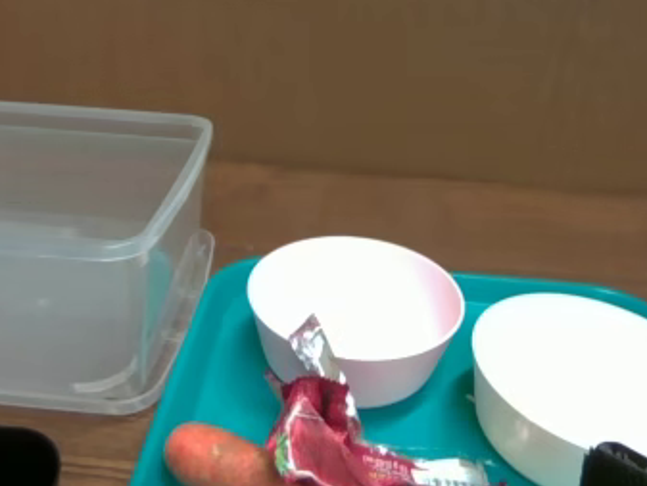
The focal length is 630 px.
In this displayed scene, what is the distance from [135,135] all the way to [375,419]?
0.777 ft

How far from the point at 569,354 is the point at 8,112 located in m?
0.381

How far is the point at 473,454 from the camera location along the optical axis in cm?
31.5

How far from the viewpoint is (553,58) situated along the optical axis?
57.1cm

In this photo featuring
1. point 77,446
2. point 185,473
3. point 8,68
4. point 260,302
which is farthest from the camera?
point 8,68

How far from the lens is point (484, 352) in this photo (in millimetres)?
327

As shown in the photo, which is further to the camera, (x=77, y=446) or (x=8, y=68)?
(x=8, y=68)

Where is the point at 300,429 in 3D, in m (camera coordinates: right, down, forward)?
(-0.010, 0.078, 0.261)

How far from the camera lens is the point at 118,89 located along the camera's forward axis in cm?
59.6

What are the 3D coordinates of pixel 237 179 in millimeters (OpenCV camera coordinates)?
(-83, -60, 588)

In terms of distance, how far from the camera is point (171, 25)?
56.5cm

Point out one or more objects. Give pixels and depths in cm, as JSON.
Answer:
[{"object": "cardboard wall", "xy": [438, 33], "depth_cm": 56.2}]

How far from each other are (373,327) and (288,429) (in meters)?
0.140

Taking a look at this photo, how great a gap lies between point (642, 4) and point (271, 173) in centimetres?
35.6

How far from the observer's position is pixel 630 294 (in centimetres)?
42.7

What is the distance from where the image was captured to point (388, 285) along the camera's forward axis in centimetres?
39.8

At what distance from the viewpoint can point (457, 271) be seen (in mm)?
477

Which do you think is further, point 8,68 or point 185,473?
point 8,68
